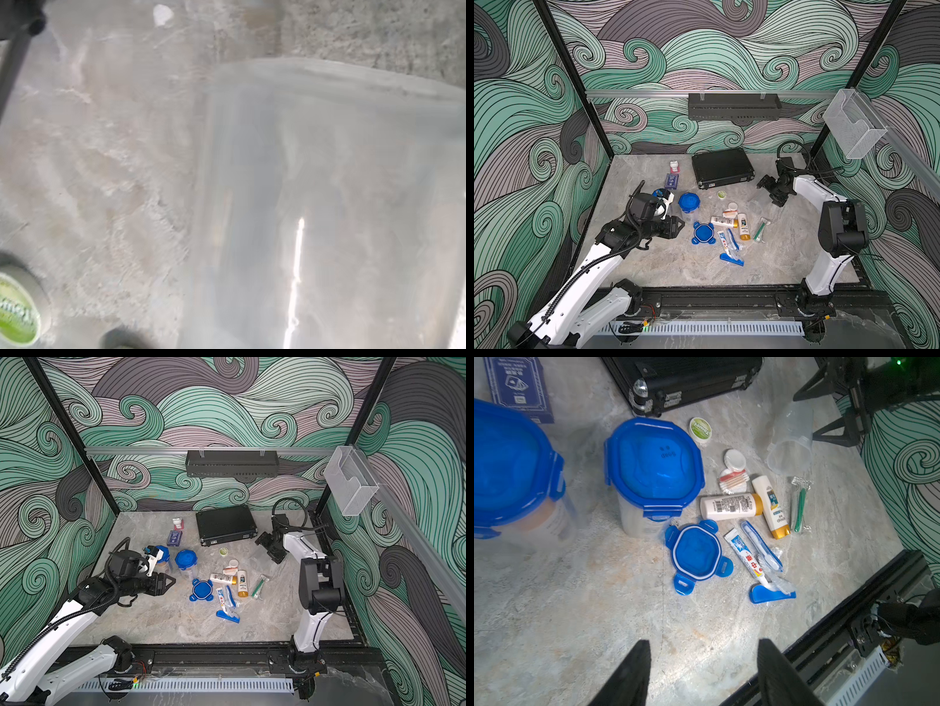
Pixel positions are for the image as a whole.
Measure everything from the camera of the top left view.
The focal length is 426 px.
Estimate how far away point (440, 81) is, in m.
0.13
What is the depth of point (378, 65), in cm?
14.0
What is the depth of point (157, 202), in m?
0.19
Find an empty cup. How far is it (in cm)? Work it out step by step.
Position in the image: (329, 253)
Endpoints: (189, 283), (456, 316)
Span in the image = √((456 − 189)² + (316 − 283)²) = 269 px
Real span ≈ 10.8 cm
Distance from the camera = focal length × real span ÷ span in the image = 426 × 10.8 ÷ 269 = 17.1 cm
